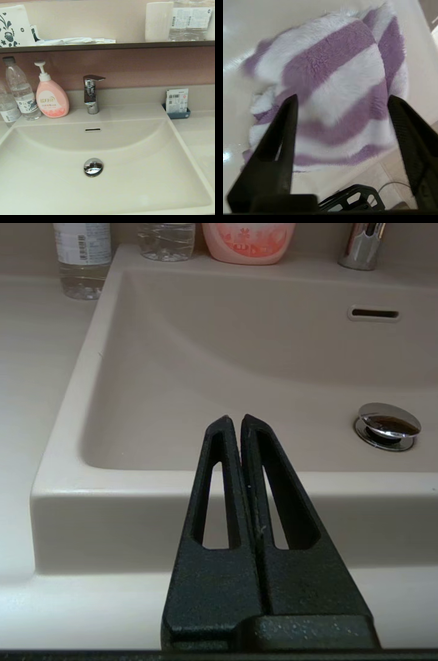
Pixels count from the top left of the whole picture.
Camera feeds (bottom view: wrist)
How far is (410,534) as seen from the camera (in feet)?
0.656

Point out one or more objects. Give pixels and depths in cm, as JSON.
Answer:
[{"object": "basin", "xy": [268, 375], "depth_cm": 47.7}]

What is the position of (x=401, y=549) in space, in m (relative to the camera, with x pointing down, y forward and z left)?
(0.055, 0.206, -0.092)

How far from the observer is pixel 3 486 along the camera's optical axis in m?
0.233

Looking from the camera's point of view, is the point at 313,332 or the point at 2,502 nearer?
the point at 2,502

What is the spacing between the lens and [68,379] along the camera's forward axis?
0.327 meters

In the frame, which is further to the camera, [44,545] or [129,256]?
[129,256]

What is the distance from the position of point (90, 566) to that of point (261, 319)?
349 mm

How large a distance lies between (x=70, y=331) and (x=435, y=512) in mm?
350

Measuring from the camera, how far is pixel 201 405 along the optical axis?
1.255 ft

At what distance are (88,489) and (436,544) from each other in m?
0.174

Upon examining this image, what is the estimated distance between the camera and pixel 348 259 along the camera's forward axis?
0.499 meters

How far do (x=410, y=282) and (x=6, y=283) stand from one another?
18.83 inches

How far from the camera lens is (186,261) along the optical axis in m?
0.448

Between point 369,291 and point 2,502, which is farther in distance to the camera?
point 369,291

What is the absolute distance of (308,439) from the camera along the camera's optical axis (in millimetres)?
411

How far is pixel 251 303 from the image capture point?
0.445 metres

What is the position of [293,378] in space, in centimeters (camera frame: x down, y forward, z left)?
(-7.5, 48.2, -8.7)
